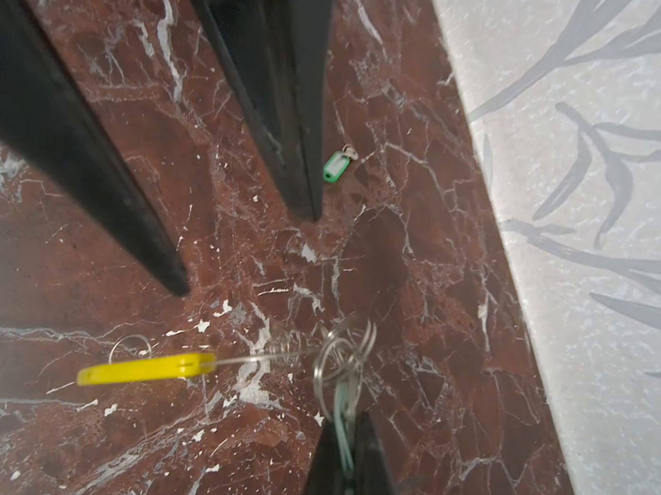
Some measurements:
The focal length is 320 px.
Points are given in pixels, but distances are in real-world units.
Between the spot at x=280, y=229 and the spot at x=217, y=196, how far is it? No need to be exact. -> 7 cm
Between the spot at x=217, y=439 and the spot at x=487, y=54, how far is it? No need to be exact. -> 67 cm
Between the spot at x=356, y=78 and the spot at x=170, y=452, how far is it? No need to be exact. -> 45 cm
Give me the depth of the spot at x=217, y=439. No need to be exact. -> 27 cm
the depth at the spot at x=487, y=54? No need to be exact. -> 56 cm
